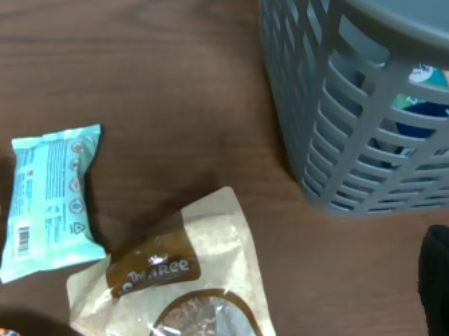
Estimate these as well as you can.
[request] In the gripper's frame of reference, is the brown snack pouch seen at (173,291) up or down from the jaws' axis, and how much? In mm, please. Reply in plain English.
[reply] For the arm to point straight at the brown snack pouch seen at (173,291), its up/down shift in the tool frame is 180 millimetres down.
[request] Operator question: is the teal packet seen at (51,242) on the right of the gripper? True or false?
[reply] false
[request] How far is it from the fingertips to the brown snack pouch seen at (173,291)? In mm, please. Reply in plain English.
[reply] The straight-line distance between the gripper tips and the brown snack pouch seen at (173,291) is 231 millimetres.
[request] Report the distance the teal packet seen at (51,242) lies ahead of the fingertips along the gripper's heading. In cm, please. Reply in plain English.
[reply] The gripper's remaining advance to be level with the teal packet seen at (51,242) is 19.0 centimetres.
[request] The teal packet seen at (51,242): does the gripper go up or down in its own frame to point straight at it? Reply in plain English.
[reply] To aim directly at the teal packet seen at (51,242), the end effector must shift, in its own frame, down.
